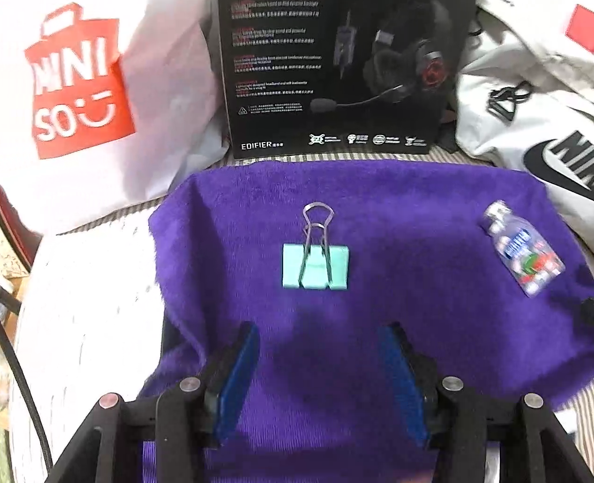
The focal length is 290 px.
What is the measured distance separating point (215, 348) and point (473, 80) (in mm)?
327

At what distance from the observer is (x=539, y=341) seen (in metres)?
0.151

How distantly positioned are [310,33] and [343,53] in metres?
0.032

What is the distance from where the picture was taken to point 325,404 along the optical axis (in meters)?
0.140

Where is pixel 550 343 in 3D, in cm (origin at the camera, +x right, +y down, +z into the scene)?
(19.5, 7.7, 14.8)

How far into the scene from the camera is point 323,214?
0.709ft

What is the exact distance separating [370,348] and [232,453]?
0.333ft

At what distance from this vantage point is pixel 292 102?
0.227 m

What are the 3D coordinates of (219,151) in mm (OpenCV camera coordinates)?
(-73, -84, 254)

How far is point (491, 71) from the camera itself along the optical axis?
200 millimetres

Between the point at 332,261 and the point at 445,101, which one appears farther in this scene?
the point at 445,101

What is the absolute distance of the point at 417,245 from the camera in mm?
203

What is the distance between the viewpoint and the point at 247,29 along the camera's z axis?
170mm

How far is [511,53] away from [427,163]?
143 mm

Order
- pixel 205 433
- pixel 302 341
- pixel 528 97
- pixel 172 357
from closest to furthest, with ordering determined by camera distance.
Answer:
pixel 205 433
pixel 172 357
pixel 302 341
pixel 528 97

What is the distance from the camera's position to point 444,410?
0.204 ft

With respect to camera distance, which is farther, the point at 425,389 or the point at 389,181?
the point at 389,181

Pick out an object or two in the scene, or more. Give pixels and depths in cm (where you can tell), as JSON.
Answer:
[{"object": "black Edifier headset box", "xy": [344, 41], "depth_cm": 18.4}, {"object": "purple fuzzy cloth", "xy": [419, 210], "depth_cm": 22.1}, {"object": "mint-green binder clip", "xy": [315, 265], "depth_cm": 17.9}, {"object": "white Miniso bag", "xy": [76, 79]}]
